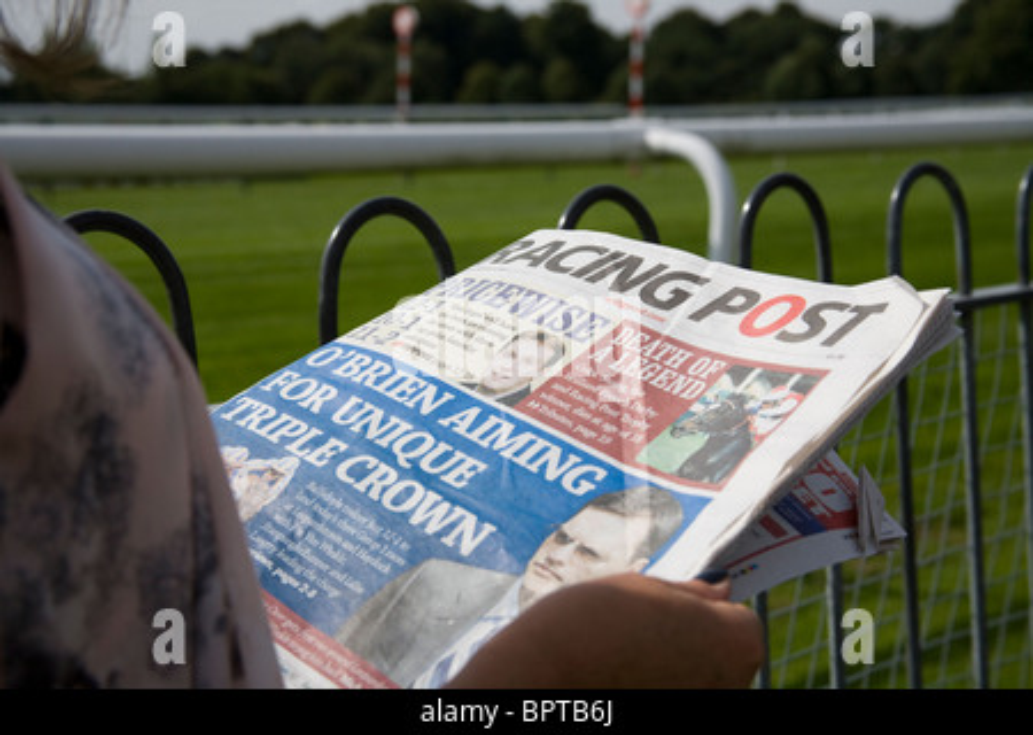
The distance separating the surface at column 666, row 538 and the folded newspaper near column 558, row 444 is roughly 0.083 meters.
A straight line from the surface at column 561, row 267 to the surface at column 444, row 497 would be 0.179 meters long.
Of the surface at column 666, row 538 and the surface at column 561, row 267, the camera is closer to the surface at column 666, row 538.
